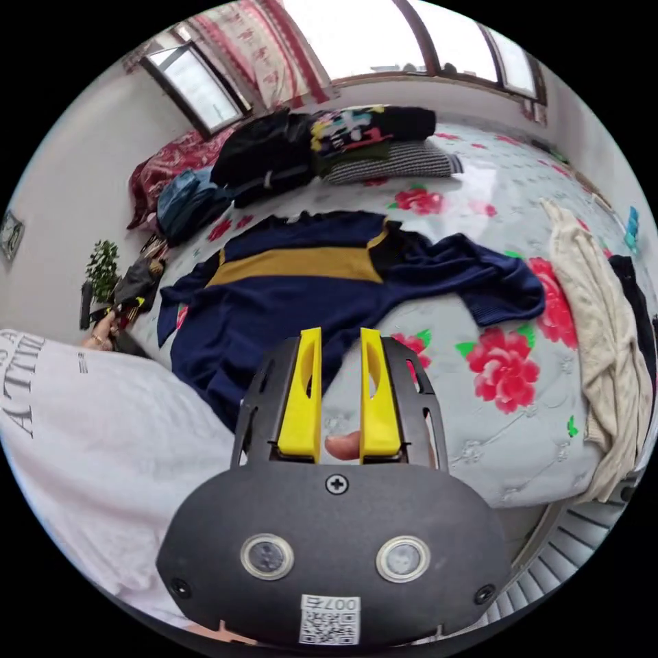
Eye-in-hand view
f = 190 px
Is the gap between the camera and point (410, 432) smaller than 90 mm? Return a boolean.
True
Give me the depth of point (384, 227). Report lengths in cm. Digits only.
32.6
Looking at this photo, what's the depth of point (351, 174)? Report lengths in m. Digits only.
0.415
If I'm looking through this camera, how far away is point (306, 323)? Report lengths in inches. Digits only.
12.0
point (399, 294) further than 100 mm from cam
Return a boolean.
True
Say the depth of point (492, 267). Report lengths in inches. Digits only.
8.6
